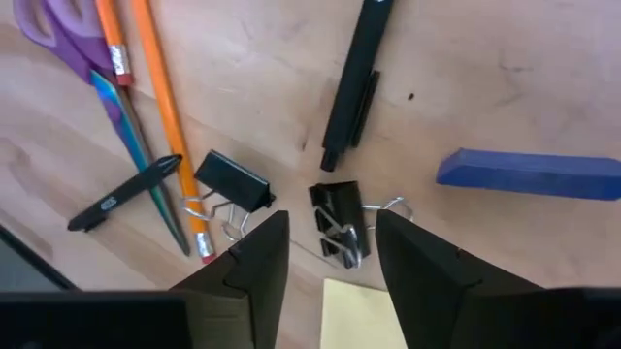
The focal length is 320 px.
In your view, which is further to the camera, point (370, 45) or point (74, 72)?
point (74, 72)

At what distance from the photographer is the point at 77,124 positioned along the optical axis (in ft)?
0.661

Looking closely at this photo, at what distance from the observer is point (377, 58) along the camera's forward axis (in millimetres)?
113

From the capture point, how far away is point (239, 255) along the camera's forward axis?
72mm

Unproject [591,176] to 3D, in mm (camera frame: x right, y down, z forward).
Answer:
(75, 1, 83)

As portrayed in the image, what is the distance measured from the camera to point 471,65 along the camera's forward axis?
0.101 metres

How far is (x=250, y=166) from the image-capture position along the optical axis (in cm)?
15.0

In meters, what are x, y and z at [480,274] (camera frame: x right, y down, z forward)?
(0.034, 0.020, 0.063)

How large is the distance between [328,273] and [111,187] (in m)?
0.154

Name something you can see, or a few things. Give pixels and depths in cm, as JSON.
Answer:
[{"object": "blue block", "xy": [530, 174], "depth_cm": 8.8}, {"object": "small black binder clip", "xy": [338, 223], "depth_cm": 12.5}, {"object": "black pen", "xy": [354, 79], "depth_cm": 11.2}]

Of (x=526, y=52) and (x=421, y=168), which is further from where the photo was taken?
(x=421, y=168)

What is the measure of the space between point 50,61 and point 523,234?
26.8 centimetres

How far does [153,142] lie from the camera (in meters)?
0.174

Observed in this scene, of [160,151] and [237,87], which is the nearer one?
[237,87]

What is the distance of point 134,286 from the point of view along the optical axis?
224 mm

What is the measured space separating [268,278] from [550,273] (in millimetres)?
99

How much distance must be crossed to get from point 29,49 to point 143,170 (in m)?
0.125

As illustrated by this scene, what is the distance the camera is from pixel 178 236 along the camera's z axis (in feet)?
0.598
